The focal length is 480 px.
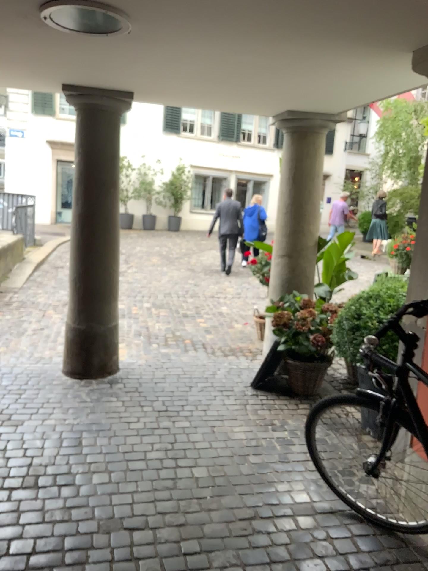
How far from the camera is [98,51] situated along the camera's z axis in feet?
8.23

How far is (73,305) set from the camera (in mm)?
3729

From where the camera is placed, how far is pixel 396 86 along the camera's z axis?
261 cm

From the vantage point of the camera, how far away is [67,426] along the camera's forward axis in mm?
2916

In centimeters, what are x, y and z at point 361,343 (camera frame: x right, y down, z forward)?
(89, 39, 286)

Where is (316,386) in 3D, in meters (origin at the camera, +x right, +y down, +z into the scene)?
(0.81, 0.84, 3.74)

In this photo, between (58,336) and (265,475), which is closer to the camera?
(265,475)

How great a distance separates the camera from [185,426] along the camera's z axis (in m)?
3.02

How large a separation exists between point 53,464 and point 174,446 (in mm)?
664

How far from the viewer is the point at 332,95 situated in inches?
124

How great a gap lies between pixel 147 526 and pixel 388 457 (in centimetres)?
111

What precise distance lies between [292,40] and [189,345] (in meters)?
3.13

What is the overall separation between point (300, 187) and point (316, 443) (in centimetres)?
206

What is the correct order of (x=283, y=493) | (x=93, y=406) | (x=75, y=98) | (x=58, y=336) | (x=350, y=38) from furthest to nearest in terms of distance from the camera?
(x=58, y=336) > (x=75, y=98) > (x=93, y=406) > (x=283, y=493) > (x=350, y=38)

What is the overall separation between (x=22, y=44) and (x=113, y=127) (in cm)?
114

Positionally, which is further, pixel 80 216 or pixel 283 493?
pixel 80 216

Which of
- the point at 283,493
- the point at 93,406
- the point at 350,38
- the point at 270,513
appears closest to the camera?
the point at 350,38

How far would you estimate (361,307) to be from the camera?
9.66 ft

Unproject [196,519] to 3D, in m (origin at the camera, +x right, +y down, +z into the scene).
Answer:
(-0.08, 1.08, 2.14)

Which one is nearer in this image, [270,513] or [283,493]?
[270,513]

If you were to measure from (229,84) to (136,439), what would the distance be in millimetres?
2269

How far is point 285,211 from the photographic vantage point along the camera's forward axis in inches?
157

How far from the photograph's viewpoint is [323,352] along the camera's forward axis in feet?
11.7
